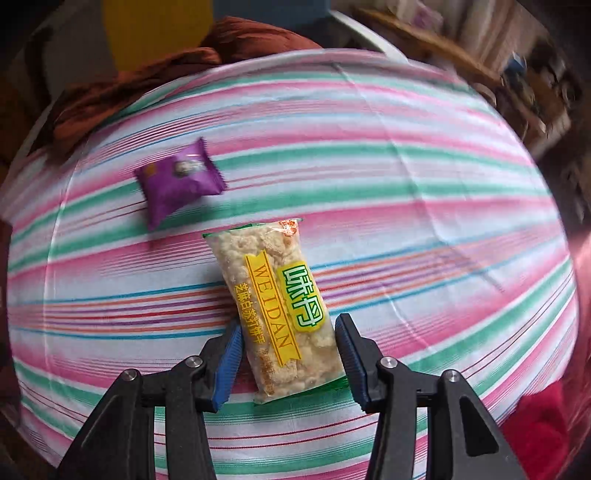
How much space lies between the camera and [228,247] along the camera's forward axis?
0.12m

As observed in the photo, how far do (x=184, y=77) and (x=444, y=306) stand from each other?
375mm

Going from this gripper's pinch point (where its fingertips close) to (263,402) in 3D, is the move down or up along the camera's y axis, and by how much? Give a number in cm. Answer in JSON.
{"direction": "down", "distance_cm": 4.2}

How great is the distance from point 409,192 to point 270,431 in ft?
0.68

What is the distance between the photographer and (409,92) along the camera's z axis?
22.0 cm

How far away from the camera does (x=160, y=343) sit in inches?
4.99

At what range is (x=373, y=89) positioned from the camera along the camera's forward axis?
0.21 m

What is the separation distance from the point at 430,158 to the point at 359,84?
13.4 centimetres

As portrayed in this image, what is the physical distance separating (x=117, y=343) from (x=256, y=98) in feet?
0.86

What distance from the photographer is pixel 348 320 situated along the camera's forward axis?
105 mm

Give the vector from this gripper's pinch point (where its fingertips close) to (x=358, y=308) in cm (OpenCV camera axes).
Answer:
(4.3, -0.4, 0.9)

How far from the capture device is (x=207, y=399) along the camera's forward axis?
6.1 centimetres

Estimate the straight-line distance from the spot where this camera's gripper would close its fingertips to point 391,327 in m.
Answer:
0.07

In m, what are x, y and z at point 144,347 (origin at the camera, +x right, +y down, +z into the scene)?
(-0.101, 0.062, 0.125)

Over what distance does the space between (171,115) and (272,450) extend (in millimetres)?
320

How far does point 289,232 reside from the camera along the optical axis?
128 millimetres

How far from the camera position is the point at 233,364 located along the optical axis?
0.294 feet

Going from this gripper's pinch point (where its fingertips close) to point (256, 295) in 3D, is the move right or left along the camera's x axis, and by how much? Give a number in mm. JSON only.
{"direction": "left", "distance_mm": 18}

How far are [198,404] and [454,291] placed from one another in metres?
0.18

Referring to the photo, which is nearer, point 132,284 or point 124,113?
point 132,284

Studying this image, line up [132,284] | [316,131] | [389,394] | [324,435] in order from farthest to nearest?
[316,131], [132,284], [324,435], [389,394]

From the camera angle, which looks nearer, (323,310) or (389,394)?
(389,394)

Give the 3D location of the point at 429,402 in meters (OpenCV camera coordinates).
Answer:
(0.054, 0.056, 0.062)

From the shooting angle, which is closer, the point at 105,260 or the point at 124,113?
the point at 105,260

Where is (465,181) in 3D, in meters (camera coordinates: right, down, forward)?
(0.185, -0.081, 0.176)

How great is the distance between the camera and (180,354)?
0.12 meters

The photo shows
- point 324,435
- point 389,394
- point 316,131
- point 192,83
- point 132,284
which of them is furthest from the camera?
point 192,83
